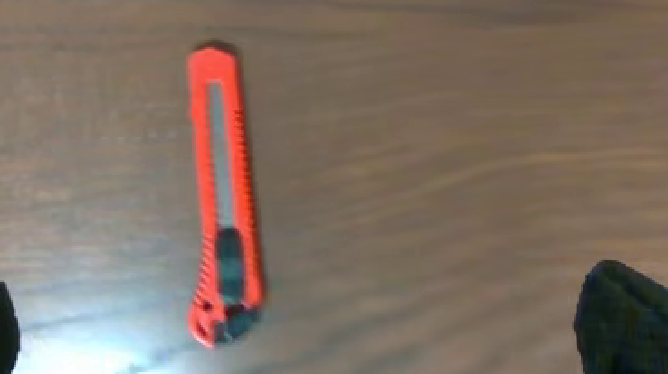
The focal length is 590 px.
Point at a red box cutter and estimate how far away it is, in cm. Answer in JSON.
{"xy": [229, 297], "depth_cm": 29.0}
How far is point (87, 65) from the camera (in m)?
0.306
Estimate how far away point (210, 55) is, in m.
0.303
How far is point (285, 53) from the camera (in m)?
0.306
